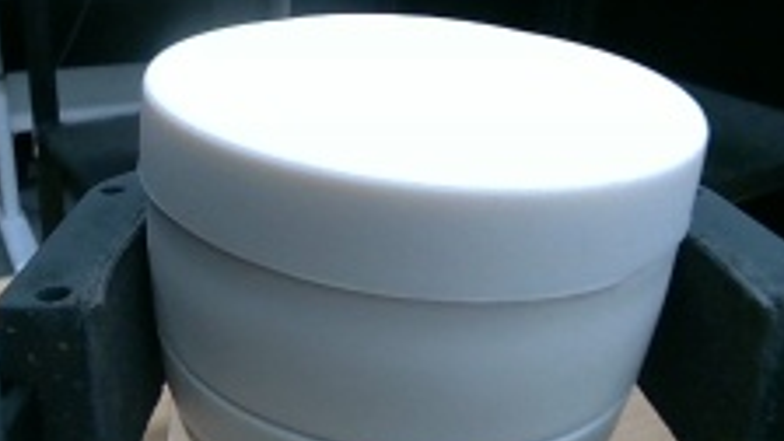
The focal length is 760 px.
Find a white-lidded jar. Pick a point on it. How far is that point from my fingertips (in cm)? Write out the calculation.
Where the fingertips would meet: pixel (379, 230), depth: about 11.4 cm
White-lidded jar: pixel (421, 176), depth: about 5.6 cm
Forward = object depth - fingertip depth = 5.6 - 11.4 = -5.8 cm
Right of the fingertips: about -0.2 cm
Down from the fingertips: about -0.8 cm
Total distance = sqrt(forward^2 + right^2 + down^2) = sqrt((-5.8)^2 + (-0.2)^2 + (-0.8)^2) = 5.9 cm
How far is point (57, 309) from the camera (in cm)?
6.7
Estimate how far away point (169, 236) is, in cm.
7.0
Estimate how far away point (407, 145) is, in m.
0.060
